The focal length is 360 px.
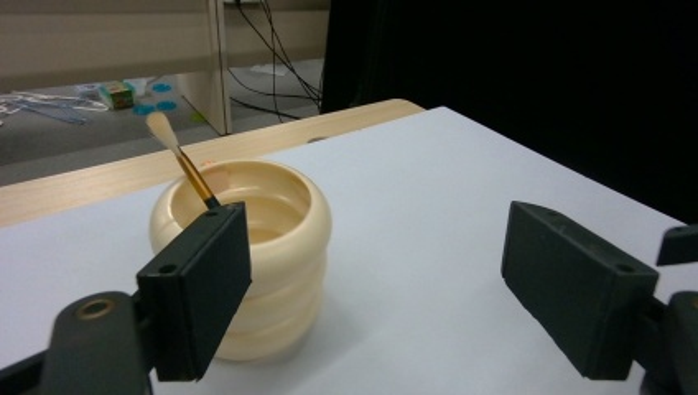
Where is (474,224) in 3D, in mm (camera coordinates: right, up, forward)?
(132, -28, 374)

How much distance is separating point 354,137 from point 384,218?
0.560 ft

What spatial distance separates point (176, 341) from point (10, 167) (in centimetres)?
187.9

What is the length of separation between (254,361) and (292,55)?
169.3 cm

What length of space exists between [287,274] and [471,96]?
106.6 centimetres

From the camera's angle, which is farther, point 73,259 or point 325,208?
point 73,259

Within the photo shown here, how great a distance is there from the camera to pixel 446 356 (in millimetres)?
252

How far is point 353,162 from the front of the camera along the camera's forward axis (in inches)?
17.48

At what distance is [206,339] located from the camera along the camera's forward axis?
0.238ft

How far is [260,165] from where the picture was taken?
0.242 m

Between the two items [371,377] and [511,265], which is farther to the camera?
[371,377]

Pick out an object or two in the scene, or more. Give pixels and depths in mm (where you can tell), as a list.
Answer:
- pot (282,247): 184 mm
- brush (176,152)

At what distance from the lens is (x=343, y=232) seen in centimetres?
34.1

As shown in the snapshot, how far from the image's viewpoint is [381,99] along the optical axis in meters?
1.423

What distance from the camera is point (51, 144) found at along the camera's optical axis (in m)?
1.563

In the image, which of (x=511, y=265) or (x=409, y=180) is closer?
(x=511, y=265)

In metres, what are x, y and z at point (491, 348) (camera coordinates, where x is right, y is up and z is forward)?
(0.105, -0.111, 0.262)

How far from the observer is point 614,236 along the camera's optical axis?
1.256 ft
